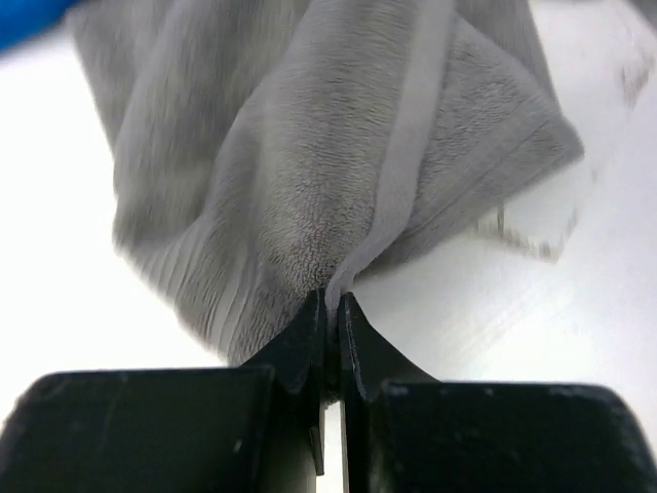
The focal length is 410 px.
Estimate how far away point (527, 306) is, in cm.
17.2
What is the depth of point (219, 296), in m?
0.15
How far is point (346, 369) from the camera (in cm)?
7.9
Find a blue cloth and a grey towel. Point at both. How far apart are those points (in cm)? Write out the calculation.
Blue cloth: at (28, 21), depth: about 18.2 cm
Grey towel: at (302, 143), depth: about 14.5 cm
Difference across the image: about 14.4 cm
Depth difference = 18.2 - 14.5 = 3.7 cm
Total distance = sqrt(difference across the image^2 + depth difference^2) = sqrt(14.4^2 + 3.7^2) = 14.9 cm
